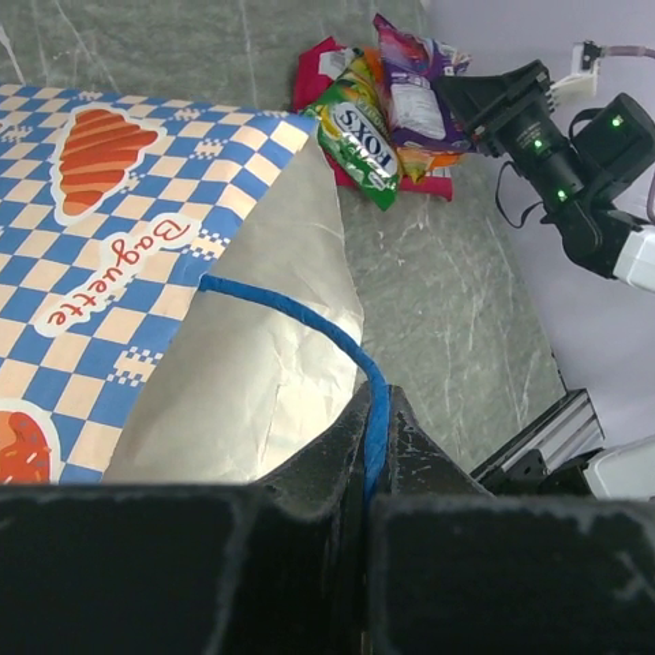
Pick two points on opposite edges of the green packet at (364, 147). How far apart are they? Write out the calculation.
Physical size: about 14.2 cm
Opposite edges: (334, 83), (391, 203)
Size in the image = sqrt((391 - 334)^2 + (203 - 83)^2) = 133 px
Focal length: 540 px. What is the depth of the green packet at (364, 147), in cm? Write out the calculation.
Depth = focal length * physical size / size in the image = 540 * 14.2 / 133 = 57.7 cm
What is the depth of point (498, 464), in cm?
71.1
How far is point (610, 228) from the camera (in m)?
0.516
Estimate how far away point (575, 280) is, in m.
0.858
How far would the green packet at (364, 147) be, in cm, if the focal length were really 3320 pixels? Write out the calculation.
Depth = focal length * physical size / size in the image = 3320 * 14.2 / 133 = 354.5 cm
